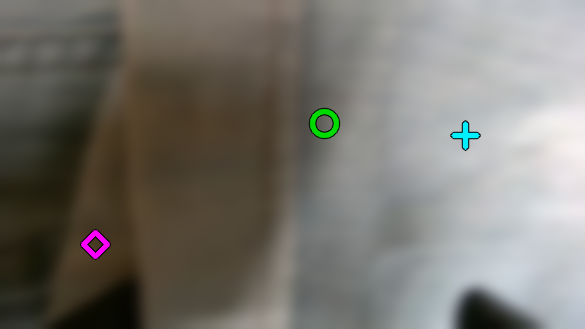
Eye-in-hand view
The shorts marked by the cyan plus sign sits 0.111m from the camera.
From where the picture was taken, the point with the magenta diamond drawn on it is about 0.101m away.
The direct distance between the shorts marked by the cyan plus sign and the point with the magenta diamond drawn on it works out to 0.101m.
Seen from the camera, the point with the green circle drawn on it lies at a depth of 0.098m.
